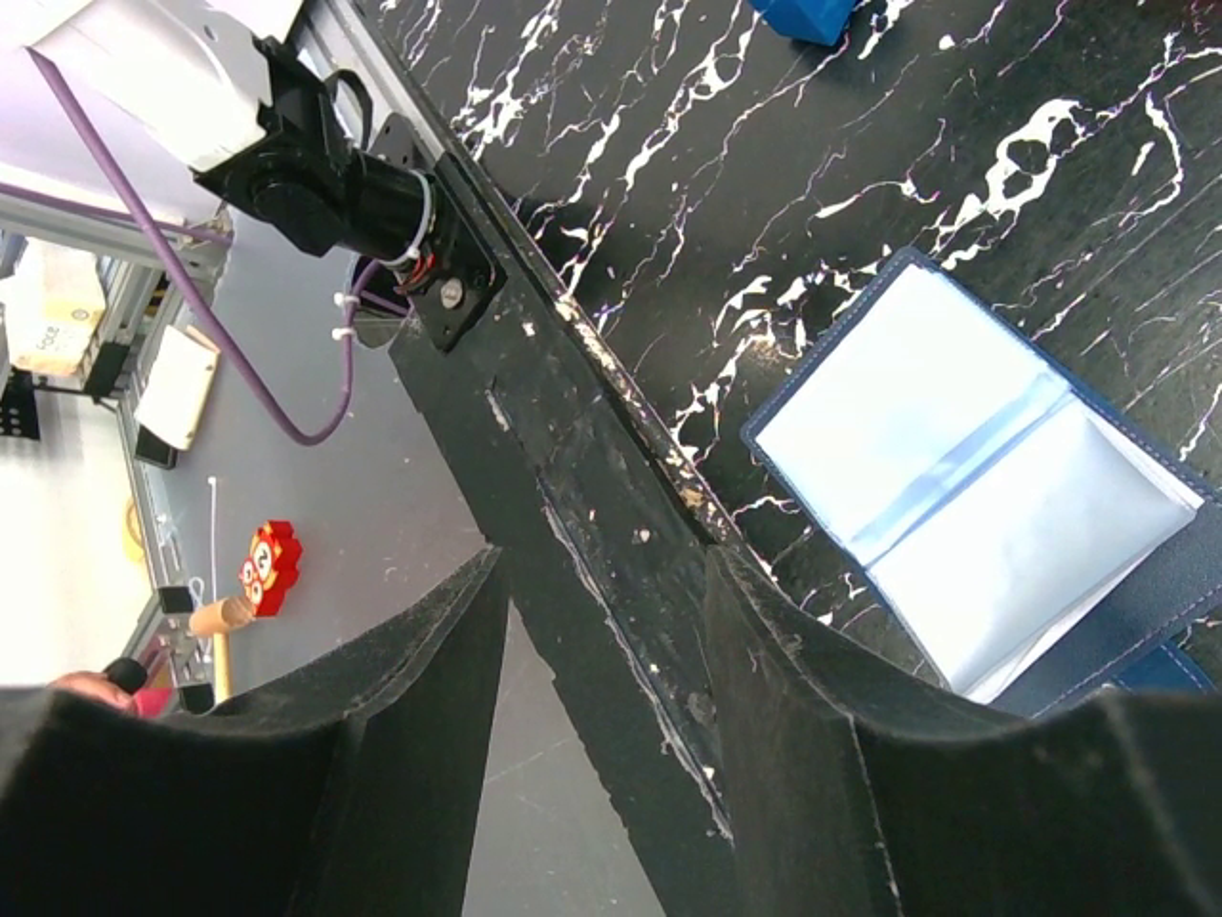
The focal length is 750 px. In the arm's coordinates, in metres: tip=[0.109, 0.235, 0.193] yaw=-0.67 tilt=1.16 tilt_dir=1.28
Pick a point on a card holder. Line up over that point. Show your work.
Card holder: pixel (892, 467)
Where the gripper would land: (903, 575)
Gap right in the picture: about -0.002 m
Gap up in the picture: about 0.040 m
Picture right, in the arm's axes = (cos(yaw), sin(yaw)) = (cos(-0.67), sin(-0.67)) = (0.784, -0.621)
Picture up, in the arm's axes = (-sin(yaw), cos(yaw)) = (0.621, 0.784)
Move = gap right * picture right + gap up * picture up = -0.002 * (0.784, -0.621) + 0.040 * (0.621, 0.784) = (0.023, 0.033) m
New position = tip + move = (0.109, 0.235) + (0.023, 0.033) = (0.132, 0.268) m
Distance to move = sqrt(0.023^2 + 0.033^2) = 0.040 m
Lined up already (within 0.02 m)? 0.040 >= 0.02, so no
